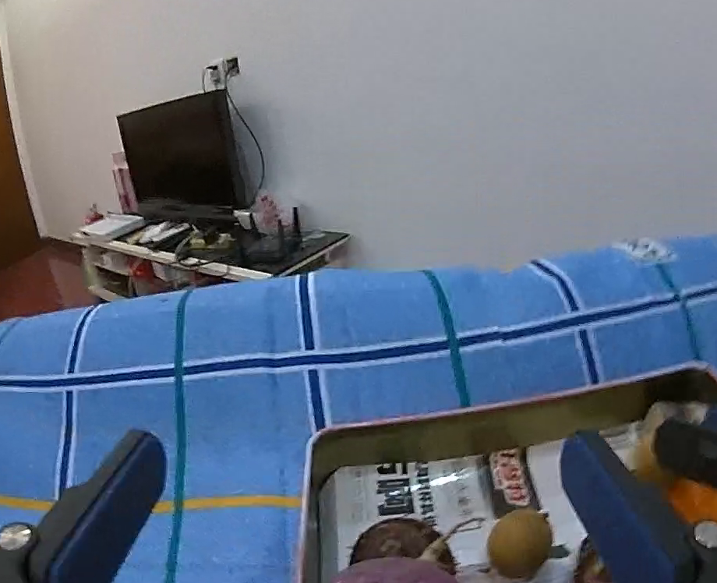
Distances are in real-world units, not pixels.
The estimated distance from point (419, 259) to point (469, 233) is 0.20 m.
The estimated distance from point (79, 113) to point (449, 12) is 2.43 m.
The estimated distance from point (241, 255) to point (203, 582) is 1.32 m.
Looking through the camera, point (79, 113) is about 2.45 m away.
